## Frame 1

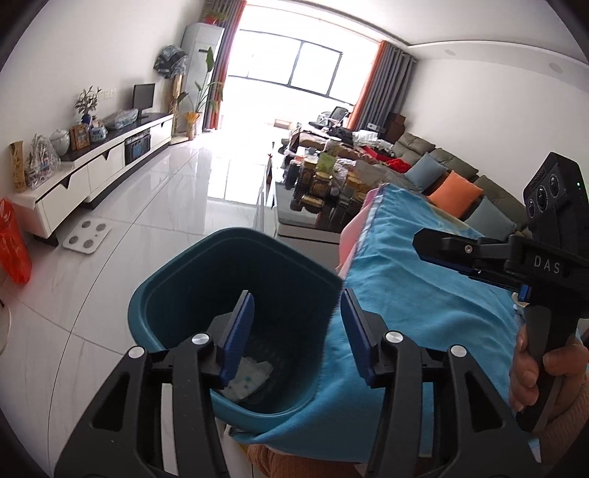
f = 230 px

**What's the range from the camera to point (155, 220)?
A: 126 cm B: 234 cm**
A: 126 cm

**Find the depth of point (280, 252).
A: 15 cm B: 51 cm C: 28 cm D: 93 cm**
C: 28 cm

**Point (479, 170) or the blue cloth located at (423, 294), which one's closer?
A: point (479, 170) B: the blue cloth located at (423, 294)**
B: the blue cloth located at (423, 294)

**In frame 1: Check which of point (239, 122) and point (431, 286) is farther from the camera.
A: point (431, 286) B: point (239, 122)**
B: point (239, 122)

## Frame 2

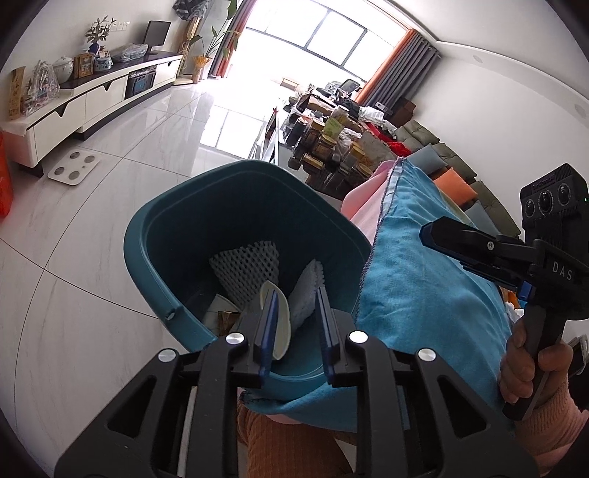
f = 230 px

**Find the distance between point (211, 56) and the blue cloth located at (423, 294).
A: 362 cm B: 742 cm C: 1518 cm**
A: 362 cm

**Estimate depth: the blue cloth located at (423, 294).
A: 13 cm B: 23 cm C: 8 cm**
A: 13 cm

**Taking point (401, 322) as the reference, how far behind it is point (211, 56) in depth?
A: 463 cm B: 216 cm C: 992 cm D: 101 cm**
B: 216 cm

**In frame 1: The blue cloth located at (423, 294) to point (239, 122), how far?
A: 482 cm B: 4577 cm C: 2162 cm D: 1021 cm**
A: 482 cm

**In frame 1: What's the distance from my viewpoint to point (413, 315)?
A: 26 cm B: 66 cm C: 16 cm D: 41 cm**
C: 16 cm

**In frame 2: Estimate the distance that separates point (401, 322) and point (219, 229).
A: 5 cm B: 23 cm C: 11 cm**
B: 23 cm

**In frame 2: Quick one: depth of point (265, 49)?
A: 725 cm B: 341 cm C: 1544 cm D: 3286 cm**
B: 341 cm

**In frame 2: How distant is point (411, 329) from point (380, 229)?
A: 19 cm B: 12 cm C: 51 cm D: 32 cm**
B: 12 cm

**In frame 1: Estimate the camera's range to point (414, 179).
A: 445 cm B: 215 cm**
B: 215 cm

